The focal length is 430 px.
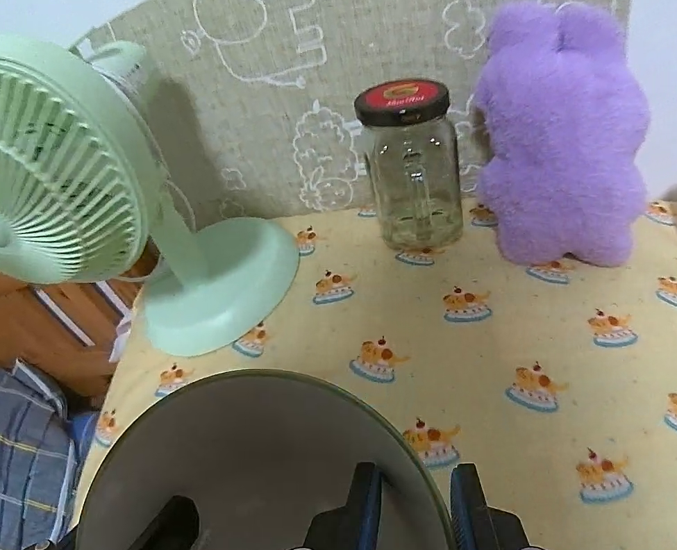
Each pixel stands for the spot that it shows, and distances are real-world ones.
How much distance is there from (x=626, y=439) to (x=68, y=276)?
0.389m

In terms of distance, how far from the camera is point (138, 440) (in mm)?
128

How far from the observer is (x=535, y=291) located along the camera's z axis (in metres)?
0.313

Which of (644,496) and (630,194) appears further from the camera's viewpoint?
(630,194)

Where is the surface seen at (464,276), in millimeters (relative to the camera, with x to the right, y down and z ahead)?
(103, 0, 341)

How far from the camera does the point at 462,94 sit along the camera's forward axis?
35.3 centimetres

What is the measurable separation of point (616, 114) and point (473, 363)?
0.704 ft

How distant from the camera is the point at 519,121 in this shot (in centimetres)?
28.2

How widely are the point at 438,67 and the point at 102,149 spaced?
27.3 centimetres

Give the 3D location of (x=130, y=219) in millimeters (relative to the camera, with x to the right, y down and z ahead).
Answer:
(-128, -40, 242)

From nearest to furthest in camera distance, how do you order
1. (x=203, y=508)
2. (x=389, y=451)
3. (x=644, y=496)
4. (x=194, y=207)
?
(x=389, y=451) → (x=203, y=508) → (x=644, y=496) → (x=194, y=207)

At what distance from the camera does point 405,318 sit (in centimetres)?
32.7

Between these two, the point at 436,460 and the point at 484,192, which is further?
the point at 484,192

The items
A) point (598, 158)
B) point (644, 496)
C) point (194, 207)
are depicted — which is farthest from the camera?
point (194, 207)

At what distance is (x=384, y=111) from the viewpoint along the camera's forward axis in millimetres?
291

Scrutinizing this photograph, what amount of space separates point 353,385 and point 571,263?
0.685ft

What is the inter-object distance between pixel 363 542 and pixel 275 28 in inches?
15.00

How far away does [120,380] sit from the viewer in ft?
1.206

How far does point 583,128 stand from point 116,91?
0.294 metres

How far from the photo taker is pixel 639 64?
11.13 inches

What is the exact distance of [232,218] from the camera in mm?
459

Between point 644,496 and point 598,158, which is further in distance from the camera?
point 598,158

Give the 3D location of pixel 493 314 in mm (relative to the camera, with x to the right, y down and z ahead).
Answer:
(116, 28, 308)
